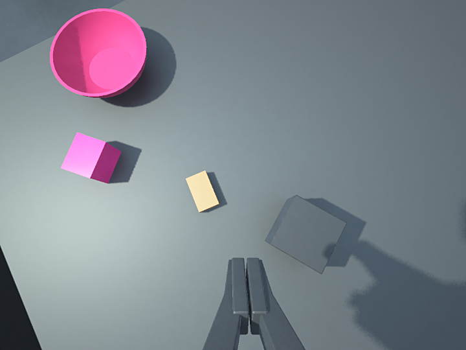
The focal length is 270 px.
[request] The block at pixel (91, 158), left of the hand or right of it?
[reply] left
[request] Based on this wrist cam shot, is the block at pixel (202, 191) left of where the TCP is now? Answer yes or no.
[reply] yes
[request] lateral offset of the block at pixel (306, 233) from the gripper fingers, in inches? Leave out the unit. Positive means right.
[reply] +2.3
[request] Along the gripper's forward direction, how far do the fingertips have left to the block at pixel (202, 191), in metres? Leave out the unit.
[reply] 0.144
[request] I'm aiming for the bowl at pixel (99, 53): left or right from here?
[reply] left
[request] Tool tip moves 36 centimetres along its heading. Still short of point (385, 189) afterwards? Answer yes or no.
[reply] no
